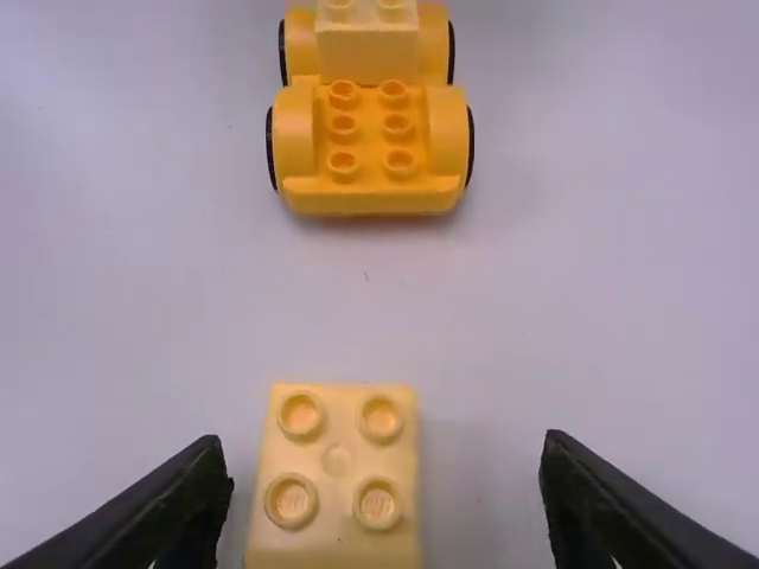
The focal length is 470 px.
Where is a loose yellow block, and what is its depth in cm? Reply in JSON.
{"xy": [338, 460], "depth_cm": 8.8}
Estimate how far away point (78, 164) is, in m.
0.160
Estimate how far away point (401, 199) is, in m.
0.133
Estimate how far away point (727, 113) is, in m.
0.181
